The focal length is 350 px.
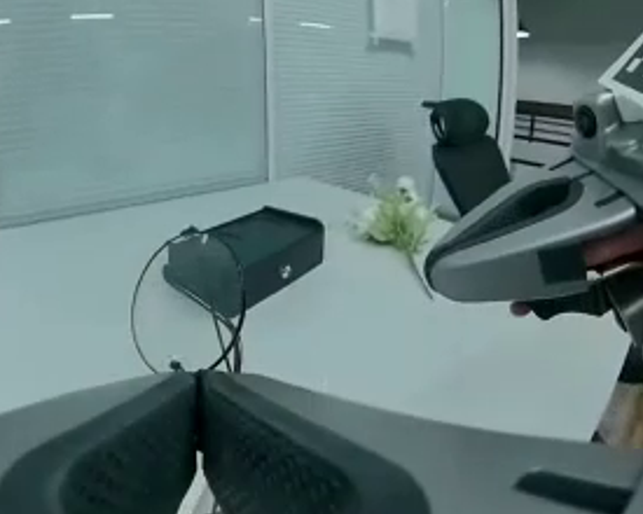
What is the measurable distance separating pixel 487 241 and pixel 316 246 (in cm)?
49.3

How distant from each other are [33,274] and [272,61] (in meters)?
0.985

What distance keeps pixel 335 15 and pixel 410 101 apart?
0.613 m

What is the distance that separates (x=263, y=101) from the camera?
1.118m

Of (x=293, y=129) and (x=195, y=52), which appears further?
(x=293, y=129)

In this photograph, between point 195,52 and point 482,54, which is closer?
point 195,52

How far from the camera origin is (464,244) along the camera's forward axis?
0.636 feet

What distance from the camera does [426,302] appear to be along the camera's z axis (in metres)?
0.599

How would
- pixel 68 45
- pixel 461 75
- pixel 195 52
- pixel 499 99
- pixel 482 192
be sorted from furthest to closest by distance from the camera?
pixel 499 99, pixel 461 75, pixel 482 192, pixel 195 52, pixel 68 45

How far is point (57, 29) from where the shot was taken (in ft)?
1.984

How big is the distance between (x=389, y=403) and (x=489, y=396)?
0.401ft

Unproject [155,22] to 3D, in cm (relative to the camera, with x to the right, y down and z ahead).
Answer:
(-42.7, -66.3, 77.7)

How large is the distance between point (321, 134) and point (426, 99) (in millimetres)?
752

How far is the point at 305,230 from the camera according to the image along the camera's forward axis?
652mm

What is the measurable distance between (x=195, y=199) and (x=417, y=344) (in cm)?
76.7

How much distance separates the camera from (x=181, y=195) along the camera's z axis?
3.379 feet

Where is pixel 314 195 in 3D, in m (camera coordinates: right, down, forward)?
(-0.018, -0.192, 1.117)

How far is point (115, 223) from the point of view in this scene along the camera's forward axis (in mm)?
787

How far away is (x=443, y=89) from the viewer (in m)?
1.831

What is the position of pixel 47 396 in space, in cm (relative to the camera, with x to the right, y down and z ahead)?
(-29.7, 17.7, 31.9)

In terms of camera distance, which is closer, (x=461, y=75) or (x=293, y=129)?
(x=293, y=129)

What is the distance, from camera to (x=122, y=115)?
2.677 feet

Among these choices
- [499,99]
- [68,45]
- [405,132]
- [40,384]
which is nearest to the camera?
[40,384]
